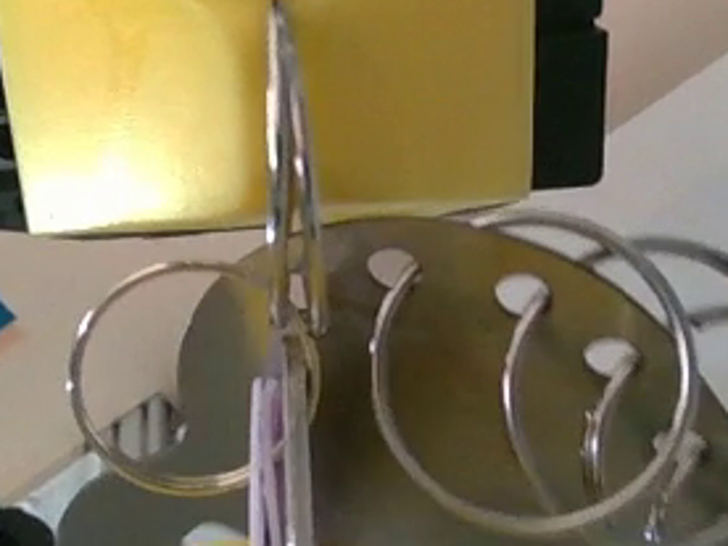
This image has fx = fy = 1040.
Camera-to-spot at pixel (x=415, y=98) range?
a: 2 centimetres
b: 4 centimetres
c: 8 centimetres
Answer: c: 8 centimetres
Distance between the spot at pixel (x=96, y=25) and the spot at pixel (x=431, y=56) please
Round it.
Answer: 3 centimetres.
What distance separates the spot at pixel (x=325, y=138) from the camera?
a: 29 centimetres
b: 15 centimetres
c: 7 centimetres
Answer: c: 7 centimetres
